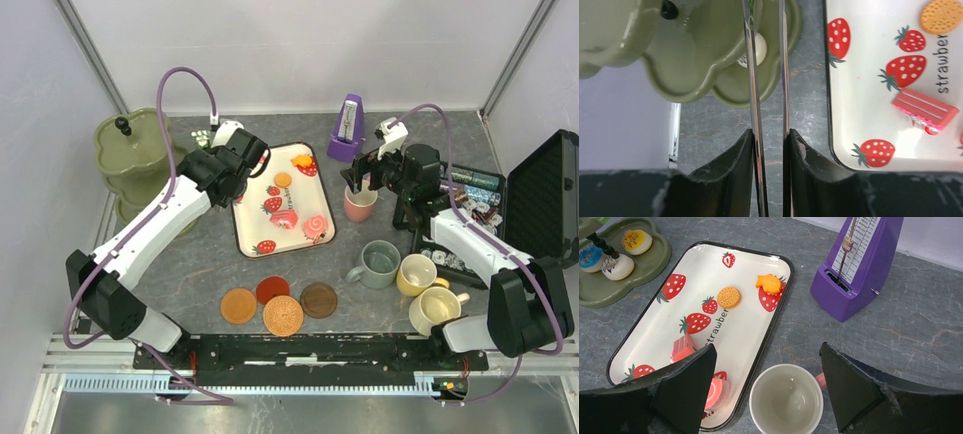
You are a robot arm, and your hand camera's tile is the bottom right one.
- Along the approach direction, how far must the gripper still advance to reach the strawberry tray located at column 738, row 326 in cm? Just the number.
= 15.3
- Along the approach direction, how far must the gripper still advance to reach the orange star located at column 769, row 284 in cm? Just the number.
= 22.2
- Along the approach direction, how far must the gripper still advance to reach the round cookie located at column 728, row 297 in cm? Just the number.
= 21.0
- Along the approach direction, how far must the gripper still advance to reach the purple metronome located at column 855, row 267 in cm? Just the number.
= 15.6
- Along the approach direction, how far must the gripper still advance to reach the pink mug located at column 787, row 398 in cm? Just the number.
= 1.4
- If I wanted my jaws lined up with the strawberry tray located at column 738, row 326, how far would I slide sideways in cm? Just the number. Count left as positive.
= 5.9
